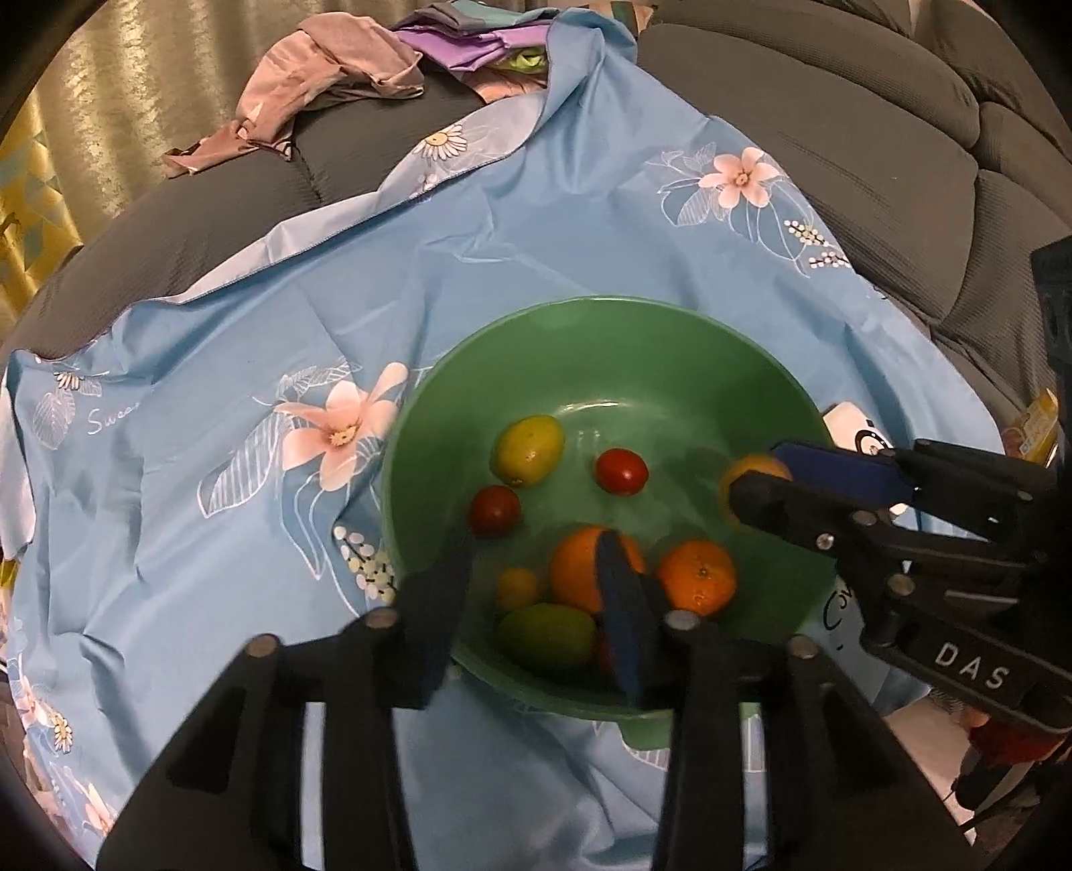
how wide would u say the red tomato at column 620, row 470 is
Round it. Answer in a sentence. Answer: It's about 3 cm across.
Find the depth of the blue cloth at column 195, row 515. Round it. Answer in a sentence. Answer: Its depth is about 21 cm.
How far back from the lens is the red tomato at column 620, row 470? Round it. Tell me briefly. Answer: Depth: 22 cm.
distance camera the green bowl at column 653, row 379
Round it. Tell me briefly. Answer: 25 cm.
